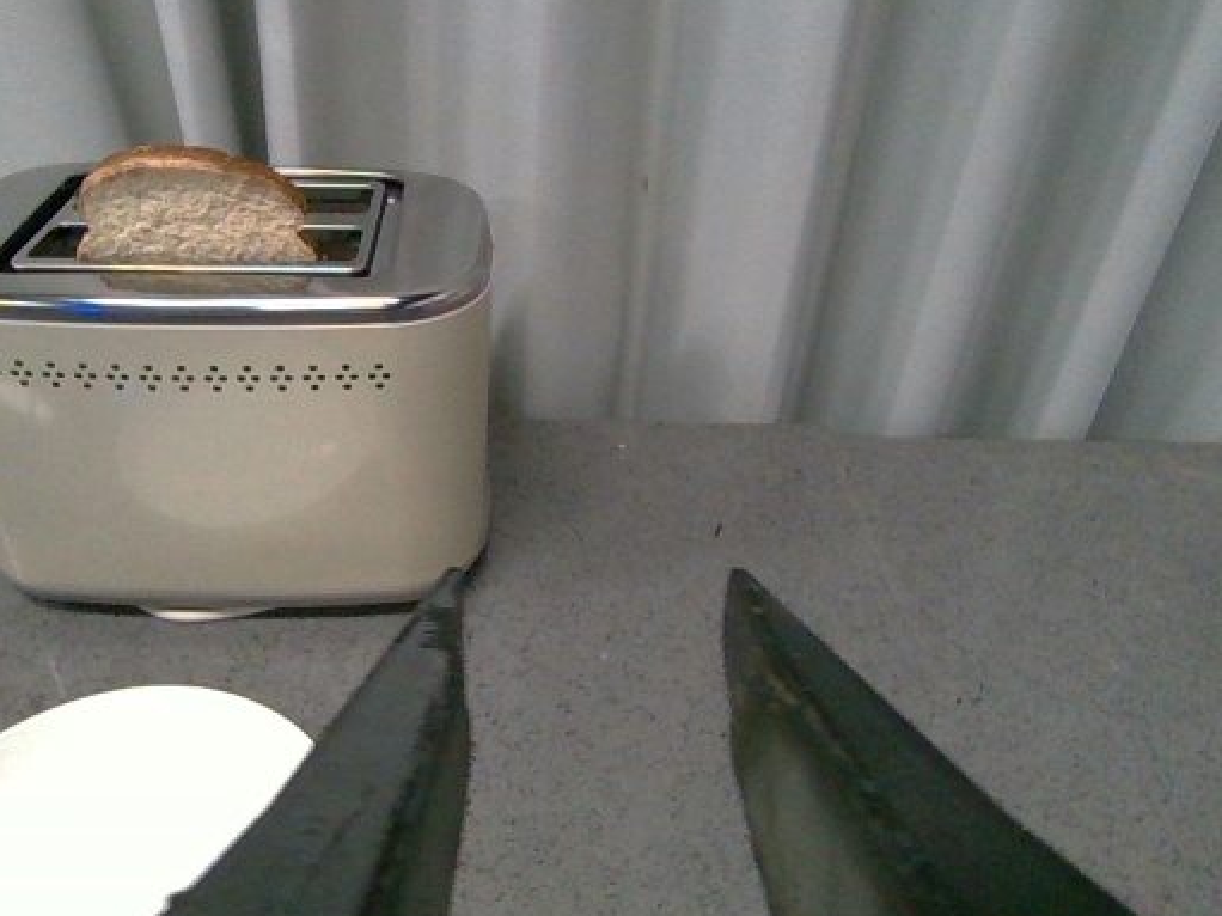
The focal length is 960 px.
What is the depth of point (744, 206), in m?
0.580
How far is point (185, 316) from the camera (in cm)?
37.9
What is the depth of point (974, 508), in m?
0.570
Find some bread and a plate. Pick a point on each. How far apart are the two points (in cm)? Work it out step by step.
Bread: pixel (156, 202), depth ~ 39.5 cm
Plate: pixel (60, 833), depth ~ 37.5 cm
Offset across the image ~ 25.6 cm
Depth offset = 39.5 - 37.5 = 2.0 cm
Straight-line distance = sqrt(offset across the image**2 + depth offset**2) = sqrt(25.6**2 + 2.0**2) = 25.7 cm
